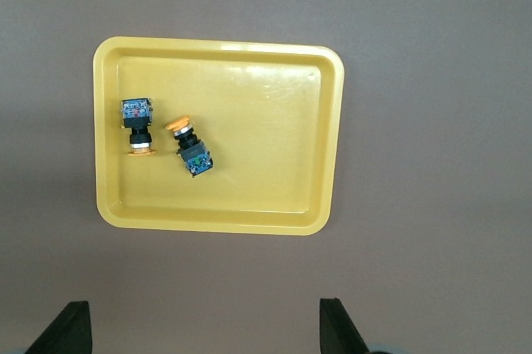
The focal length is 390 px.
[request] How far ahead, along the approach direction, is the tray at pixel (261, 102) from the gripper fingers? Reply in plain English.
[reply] Along the gripper's pointing direction, the tray at pixel (261, 102) lies ahead of the fingertips by 15.7 in.
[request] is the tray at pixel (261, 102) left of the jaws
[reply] No
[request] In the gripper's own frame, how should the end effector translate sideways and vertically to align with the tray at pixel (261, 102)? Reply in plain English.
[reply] Aligning the claw with the tray at pixel (261, 102) in the gripper's own frame takes 2.2 in to the right and 4.0 in up.
